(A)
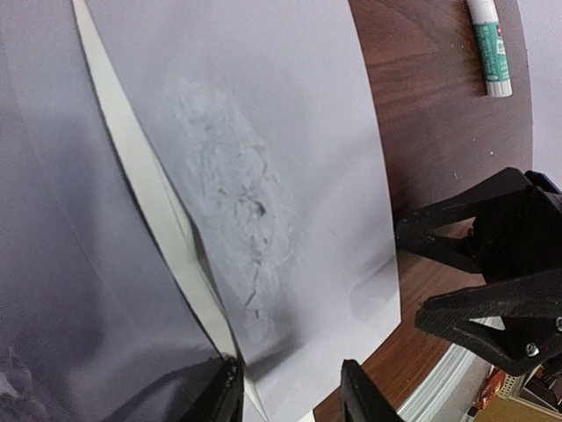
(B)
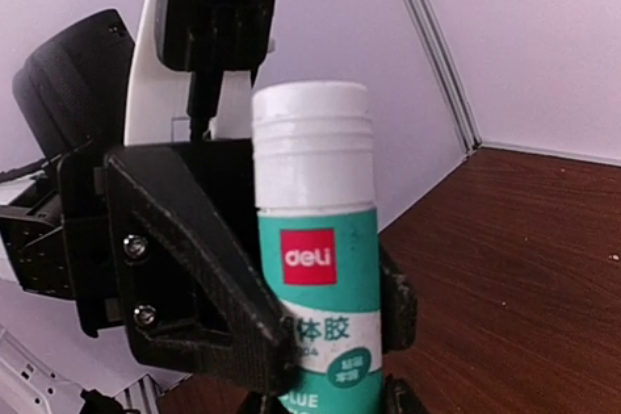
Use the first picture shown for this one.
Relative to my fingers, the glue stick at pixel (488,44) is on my right.
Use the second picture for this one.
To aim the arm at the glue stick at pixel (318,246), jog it 0.2 centimetres left and 4.3 centimetres up.
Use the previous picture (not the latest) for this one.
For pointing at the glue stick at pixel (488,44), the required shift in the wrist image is up.
